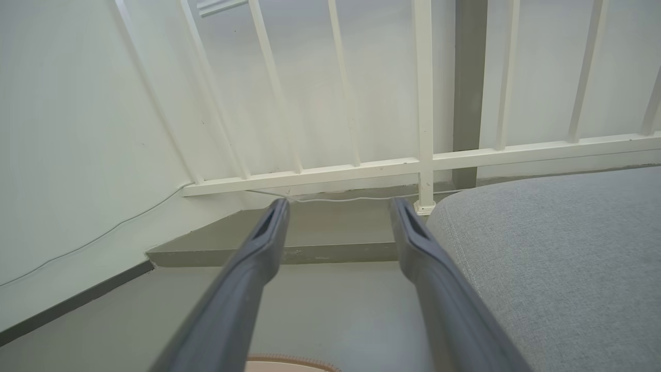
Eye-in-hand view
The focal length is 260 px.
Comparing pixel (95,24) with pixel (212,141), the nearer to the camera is pixel (95,24).
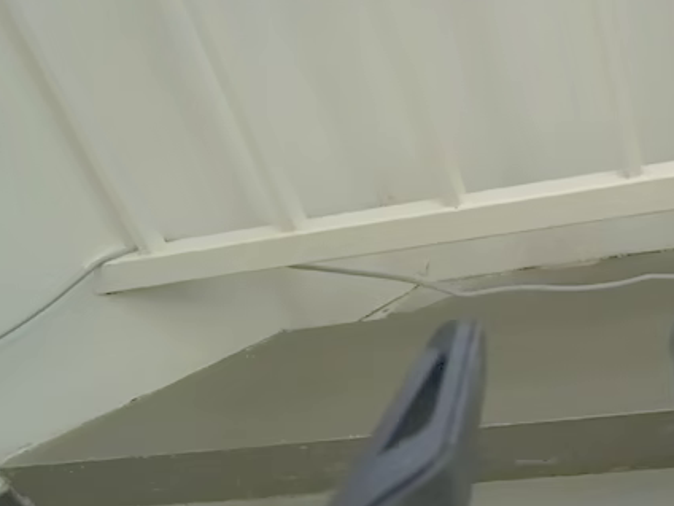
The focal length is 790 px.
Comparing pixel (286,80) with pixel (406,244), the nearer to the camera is pixel (406,244).
